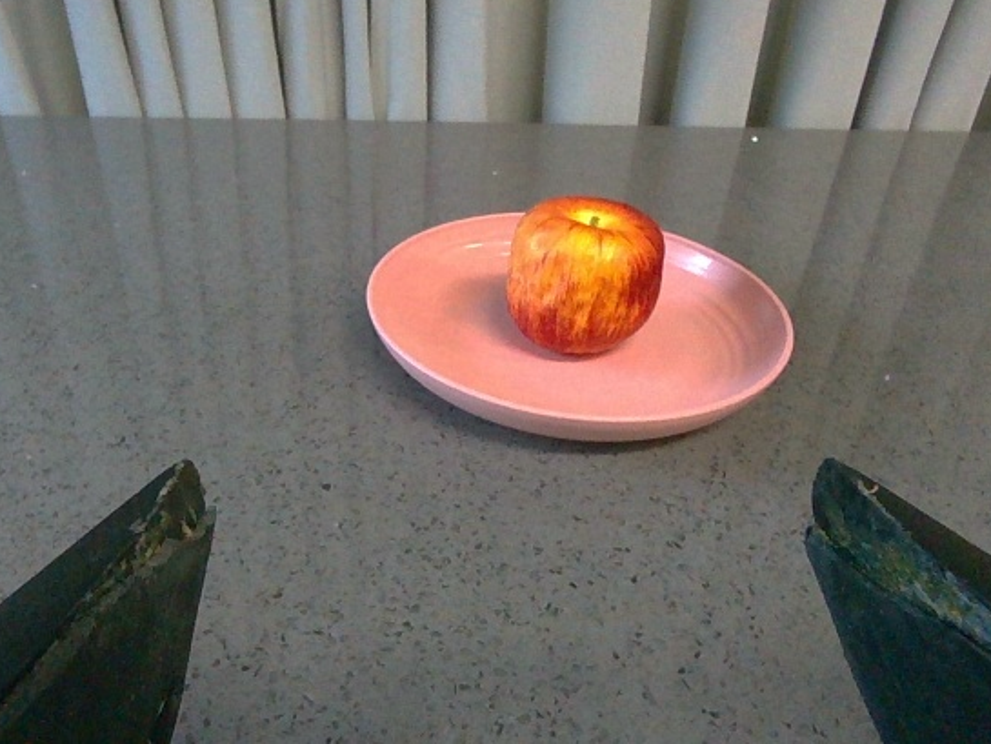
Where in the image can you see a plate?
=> (x=704, y=372)
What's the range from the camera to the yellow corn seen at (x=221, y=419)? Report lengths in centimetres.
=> Can't see any yellow corn
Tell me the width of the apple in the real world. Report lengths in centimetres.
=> 6.6
